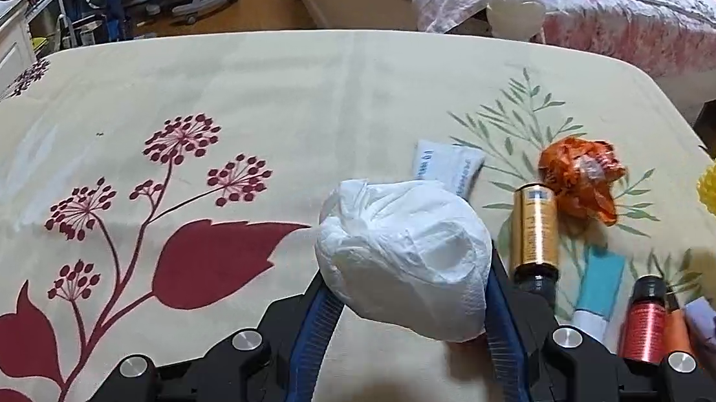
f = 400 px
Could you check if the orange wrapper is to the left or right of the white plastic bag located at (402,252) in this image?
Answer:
Right
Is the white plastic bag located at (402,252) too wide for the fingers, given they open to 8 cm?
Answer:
No
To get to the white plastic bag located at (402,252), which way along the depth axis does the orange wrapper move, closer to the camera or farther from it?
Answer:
Closer
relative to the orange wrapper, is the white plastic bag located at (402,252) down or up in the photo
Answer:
Down
